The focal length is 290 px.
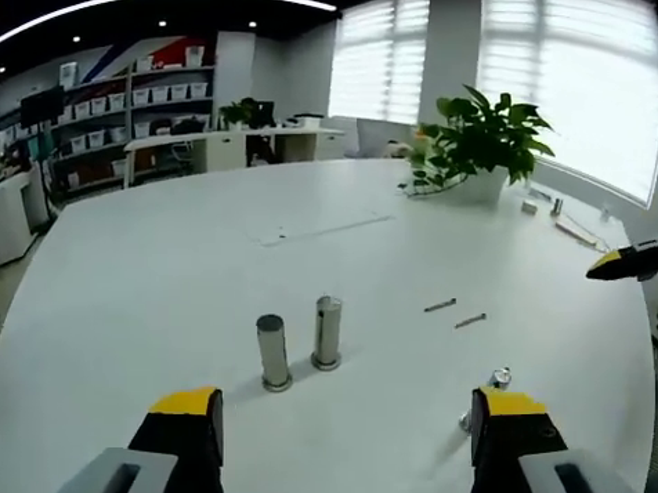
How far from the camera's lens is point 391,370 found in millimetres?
237

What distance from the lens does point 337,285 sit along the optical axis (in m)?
0.357

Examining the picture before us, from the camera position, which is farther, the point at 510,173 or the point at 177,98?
the point at 177,98

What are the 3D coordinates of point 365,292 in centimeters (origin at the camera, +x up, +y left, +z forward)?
(-5.4, -4.4, 34.6)

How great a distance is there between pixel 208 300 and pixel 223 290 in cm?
2.4

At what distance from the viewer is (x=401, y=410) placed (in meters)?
0.197

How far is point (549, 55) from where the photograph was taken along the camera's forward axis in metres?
1.533

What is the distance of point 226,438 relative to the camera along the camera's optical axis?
0.166 metres

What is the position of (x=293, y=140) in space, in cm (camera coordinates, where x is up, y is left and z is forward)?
(136.1, 45.5, 356.0)

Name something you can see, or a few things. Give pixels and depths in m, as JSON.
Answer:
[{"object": "bare pins", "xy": [274, 352], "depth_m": 0.197}, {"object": "potted plant", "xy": [478, 142], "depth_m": 0.734}]

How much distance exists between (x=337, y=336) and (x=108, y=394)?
21.3 cm

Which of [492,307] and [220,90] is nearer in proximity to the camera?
[492,307]

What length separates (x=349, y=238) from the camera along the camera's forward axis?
19.18 inches

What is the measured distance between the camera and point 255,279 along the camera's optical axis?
1.167 ft

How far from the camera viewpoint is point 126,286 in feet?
1.038

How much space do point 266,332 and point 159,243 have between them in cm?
34.5

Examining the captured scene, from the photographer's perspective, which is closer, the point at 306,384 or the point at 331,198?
the point at 306,384

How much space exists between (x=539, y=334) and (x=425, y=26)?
3.499 meters
